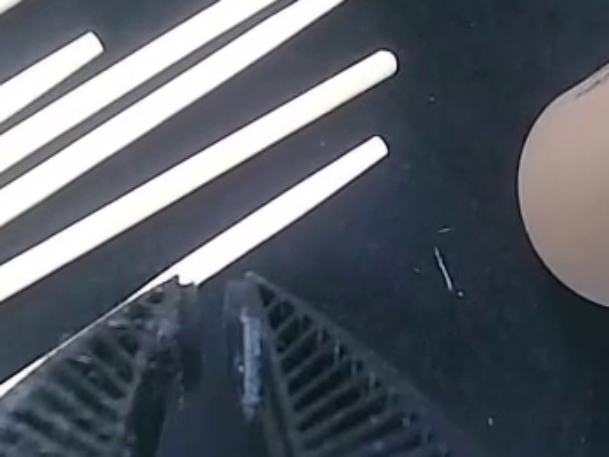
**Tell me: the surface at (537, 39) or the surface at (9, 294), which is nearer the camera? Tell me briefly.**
The surface at (9, 294) is closest.

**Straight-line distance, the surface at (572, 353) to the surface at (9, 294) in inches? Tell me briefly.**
About 4.5 inches apart.

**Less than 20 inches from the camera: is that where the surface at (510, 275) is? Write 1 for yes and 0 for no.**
1

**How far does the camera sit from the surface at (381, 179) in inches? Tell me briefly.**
About 6.5 inches.

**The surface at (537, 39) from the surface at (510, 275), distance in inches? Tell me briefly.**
That's roughly 2.0 inches.

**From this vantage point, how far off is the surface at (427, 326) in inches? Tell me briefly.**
The surface at (427, 326) sits about 6.5 inches away.

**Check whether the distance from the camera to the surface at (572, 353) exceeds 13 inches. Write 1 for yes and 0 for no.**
0

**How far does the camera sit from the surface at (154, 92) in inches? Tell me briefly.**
About 6.1 inches from the camera.

